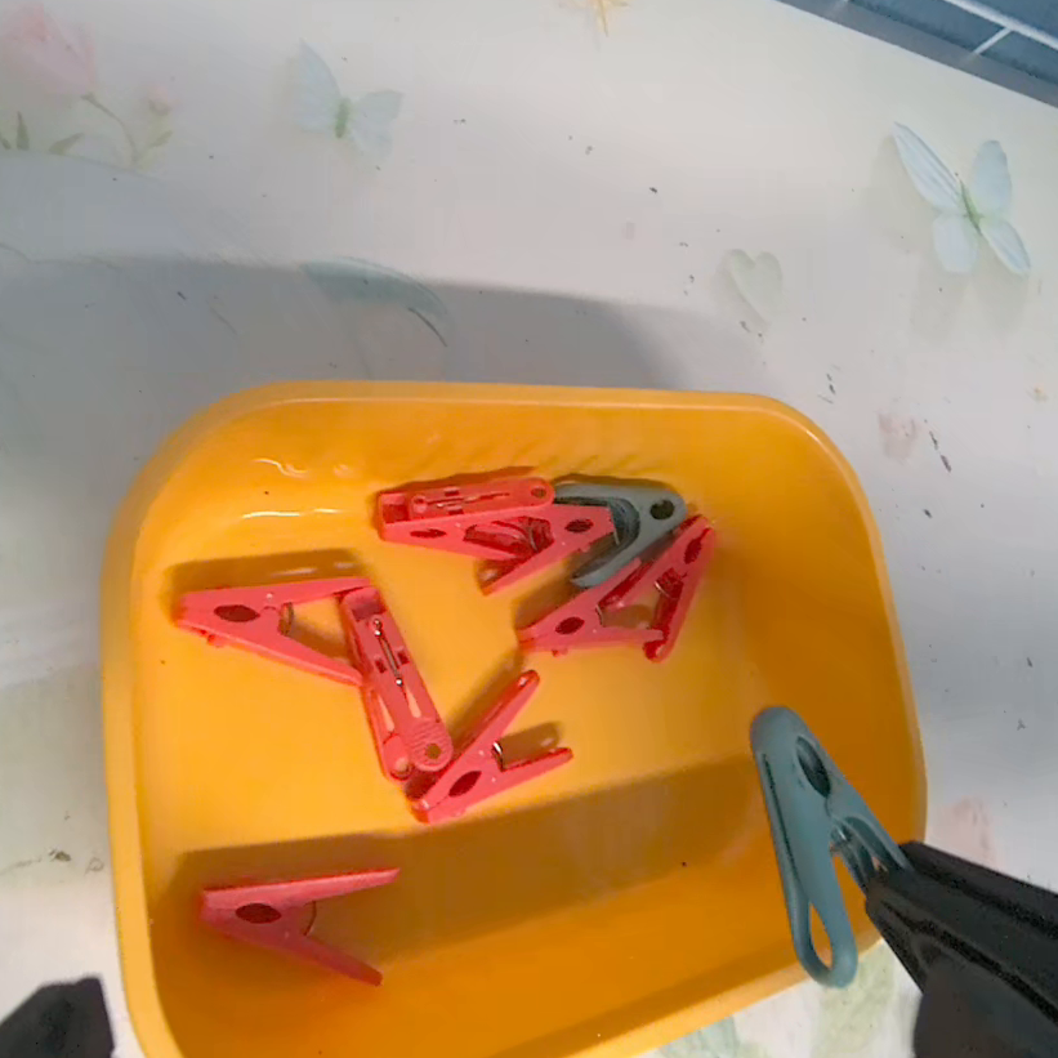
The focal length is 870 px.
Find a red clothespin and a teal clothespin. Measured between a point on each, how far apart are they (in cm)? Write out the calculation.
Red clothespin: pixel (268, 914), depth ≈ 24.1 cm
Teal clothespin: pixel (826, 822), depth ≈ 23.3 cm
Offset across the image ≈ 15.4 cm
Depth offset = 24.1 - 23.3 = 0.8 cm
Straight-line distance = sqrt(offset across the image^2 + depth offset^2) = sqrt(15.4^2 + 0.8^2) = 15.4 cm
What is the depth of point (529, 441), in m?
0.27
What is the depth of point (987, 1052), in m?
0.08
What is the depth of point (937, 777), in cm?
38.7
